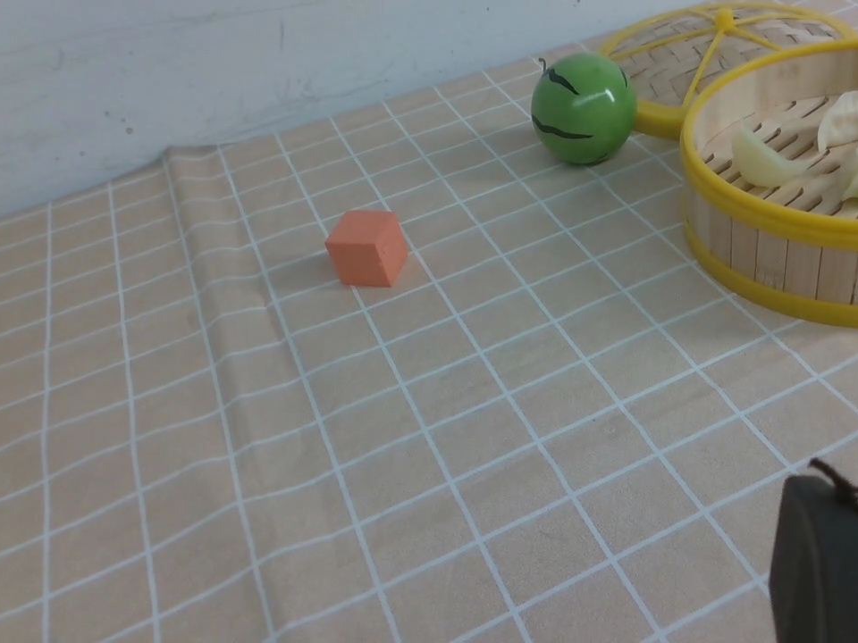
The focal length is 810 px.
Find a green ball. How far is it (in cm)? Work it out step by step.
Location: (584, 101)
Edge pixels: (559, 60), (608, 157)
Span in the image = √((608 - 559)² + (157 - 60)²) = 109 px
Actual span ≈ 7.6 cm
Distance from the camera = focal length × actual span / span in the image = 810 × 7.6 / 109 = 56.5 cm
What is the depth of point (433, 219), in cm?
57.8
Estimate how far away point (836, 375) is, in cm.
41.7
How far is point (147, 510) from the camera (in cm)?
41.6
